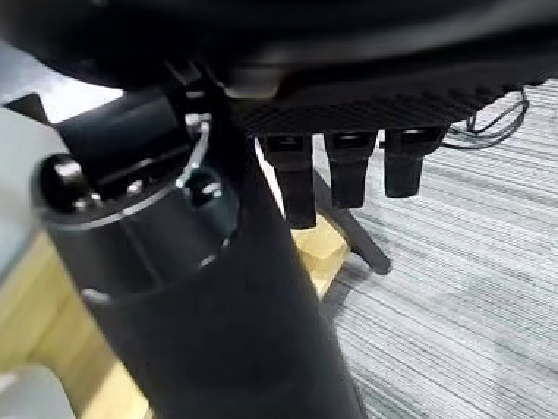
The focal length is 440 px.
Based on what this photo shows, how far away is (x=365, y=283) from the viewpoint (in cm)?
71.9

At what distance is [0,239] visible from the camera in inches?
20.60

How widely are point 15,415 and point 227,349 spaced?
0.485 m

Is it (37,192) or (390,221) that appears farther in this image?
(390,221)

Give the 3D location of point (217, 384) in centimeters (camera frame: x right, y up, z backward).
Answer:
(-0.9, -2.5, -6.2)

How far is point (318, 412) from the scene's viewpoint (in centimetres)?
7.0

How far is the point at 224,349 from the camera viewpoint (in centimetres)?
6.1

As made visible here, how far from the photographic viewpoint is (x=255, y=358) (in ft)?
0.205

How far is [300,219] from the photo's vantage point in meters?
0.183

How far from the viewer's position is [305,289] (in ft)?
0.228

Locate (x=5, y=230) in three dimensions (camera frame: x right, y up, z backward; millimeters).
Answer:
(-320, -26, -525)

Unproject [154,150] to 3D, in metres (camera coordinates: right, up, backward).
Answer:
(-0.017, 0.008, -0.061)

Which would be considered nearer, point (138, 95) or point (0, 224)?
point (138, 95)

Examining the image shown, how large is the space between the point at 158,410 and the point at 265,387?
1.8cm

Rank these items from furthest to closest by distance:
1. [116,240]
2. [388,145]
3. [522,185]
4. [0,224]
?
[522,185] > [0,224] > [388,145] > [116,240]

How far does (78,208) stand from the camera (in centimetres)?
6.1

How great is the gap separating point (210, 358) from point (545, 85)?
0.827 meters

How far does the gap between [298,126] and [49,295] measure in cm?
56.7

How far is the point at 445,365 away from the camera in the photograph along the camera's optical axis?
1.967 feet

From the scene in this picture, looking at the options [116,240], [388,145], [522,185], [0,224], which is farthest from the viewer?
[522,185]

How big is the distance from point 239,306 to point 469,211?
701mm

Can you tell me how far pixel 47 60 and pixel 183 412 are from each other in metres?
0.052

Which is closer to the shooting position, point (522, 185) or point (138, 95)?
point (138, 95)
